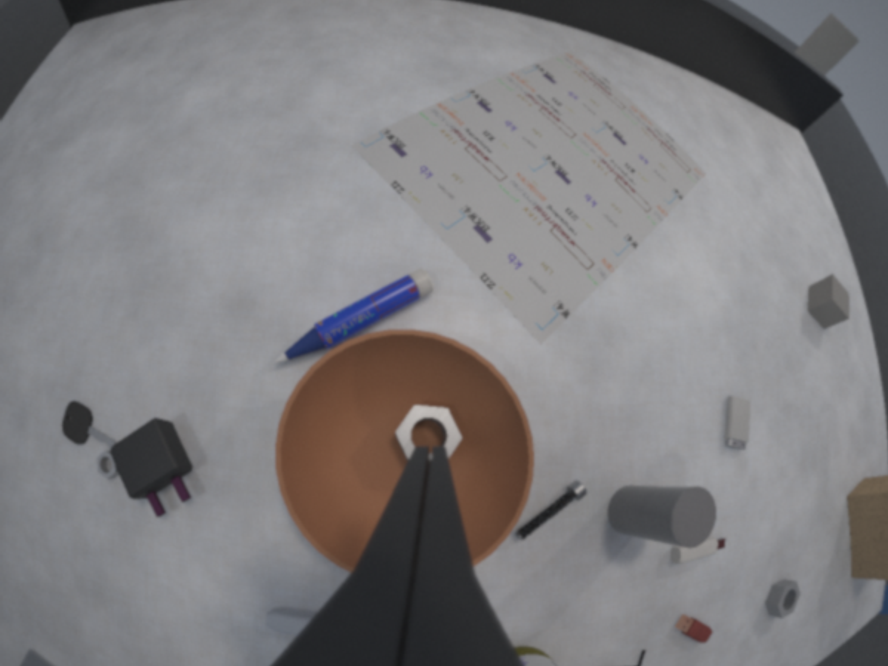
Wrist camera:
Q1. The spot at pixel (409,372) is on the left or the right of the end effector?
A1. left

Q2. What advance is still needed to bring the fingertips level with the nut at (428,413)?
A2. 118mm

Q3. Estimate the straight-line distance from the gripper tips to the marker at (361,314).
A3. 165mm

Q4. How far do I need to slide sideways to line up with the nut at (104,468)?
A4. 228mm to the left

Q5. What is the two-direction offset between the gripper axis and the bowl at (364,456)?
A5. 53mm to the left, 97mm down

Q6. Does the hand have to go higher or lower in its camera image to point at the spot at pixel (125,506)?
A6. down

